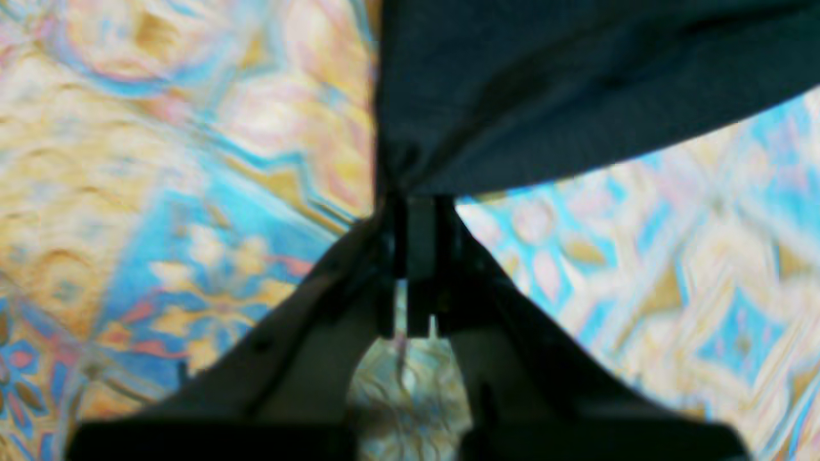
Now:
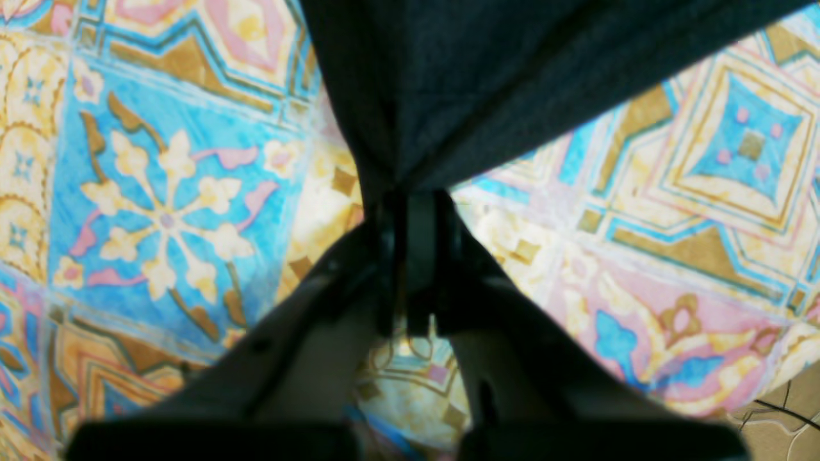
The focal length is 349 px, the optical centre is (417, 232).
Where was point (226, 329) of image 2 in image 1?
hidden
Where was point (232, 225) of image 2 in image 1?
hidden
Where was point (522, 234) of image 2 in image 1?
hidden
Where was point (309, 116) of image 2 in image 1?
hidden
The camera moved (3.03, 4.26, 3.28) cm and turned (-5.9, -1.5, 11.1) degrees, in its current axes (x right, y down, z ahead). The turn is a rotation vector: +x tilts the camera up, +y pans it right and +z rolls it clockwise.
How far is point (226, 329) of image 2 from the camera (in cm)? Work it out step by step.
Same point in image 1: hidden, so can't triangulate
Depth by eye ≈ 13.2 cm
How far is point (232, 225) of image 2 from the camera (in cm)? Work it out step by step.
Same point in image 1: hidden, so can't triangulate
Depth by eye ≈ 12.5 cm
